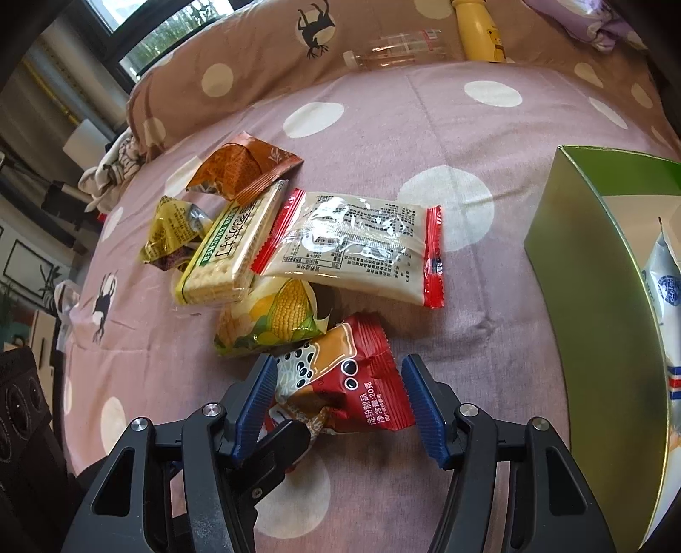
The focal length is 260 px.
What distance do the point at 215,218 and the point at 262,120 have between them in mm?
171

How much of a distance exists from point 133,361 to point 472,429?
28.3cm

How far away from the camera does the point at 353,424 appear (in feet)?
0.355

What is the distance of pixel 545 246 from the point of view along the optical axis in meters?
0.104

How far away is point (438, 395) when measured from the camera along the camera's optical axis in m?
0.087

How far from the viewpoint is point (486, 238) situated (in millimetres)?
141

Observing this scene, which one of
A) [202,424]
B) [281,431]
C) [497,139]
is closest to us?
[202,424]

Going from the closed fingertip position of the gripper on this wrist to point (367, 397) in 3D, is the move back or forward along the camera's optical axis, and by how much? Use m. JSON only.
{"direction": "back", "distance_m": 0.021}

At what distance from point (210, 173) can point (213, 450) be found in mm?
206

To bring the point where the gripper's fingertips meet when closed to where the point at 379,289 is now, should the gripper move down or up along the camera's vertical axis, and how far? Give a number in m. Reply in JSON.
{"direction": "up", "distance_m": 0.037}

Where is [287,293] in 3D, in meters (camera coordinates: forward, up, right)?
(0.141, -0.001, -0.027)

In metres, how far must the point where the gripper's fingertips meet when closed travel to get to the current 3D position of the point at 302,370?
0.020

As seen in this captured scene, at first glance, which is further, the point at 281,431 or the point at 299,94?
the point at 299,94

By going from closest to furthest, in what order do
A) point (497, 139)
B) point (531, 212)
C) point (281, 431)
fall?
point (281, 431), point (531, 212), point (497, 139)

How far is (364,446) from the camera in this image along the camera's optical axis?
0.116 meters

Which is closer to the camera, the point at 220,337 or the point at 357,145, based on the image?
the point at 220,337

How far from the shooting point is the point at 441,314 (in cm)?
13.2

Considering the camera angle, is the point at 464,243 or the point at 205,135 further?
the point at 205,135

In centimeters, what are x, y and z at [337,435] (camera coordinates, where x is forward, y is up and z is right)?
(12.3, -7.6, -0.1)

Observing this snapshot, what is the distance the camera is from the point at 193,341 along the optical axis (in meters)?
0.181

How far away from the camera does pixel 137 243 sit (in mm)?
273

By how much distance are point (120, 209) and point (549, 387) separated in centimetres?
62.9

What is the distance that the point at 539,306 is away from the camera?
0.115 metres

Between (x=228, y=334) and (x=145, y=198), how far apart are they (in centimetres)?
35.5

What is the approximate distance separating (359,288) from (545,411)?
0.394 feet

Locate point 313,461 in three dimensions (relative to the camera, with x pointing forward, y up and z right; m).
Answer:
(0.120, -0.092, -0.014)

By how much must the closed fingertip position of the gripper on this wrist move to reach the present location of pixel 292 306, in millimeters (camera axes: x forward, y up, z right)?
(8, 28, -26)
